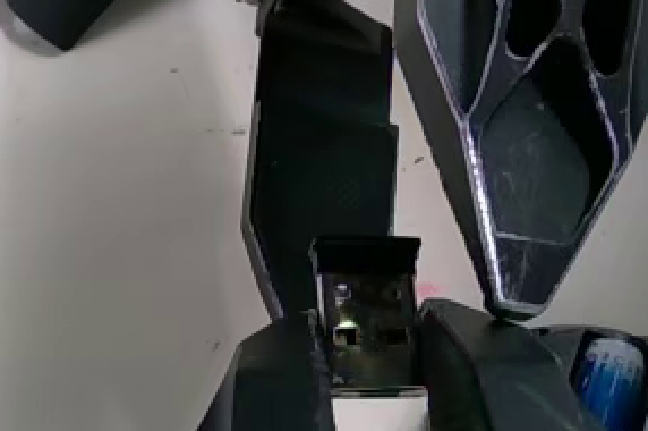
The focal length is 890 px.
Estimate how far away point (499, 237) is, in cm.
9.6
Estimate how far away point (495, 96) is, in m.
0.094
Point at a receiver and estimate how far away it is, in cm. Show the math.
Position in the image: (370, 325)
Edges: (365, 237), (365, 395)
Size in pixels = 395 - 237 = 158 px
Actual size ~ 1.7 cm
Distance from the camera = focal length * actual size / size in pixels = 890 * 1.7 / 158 = 9.6 cm
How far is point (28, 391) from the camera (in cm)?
22.2
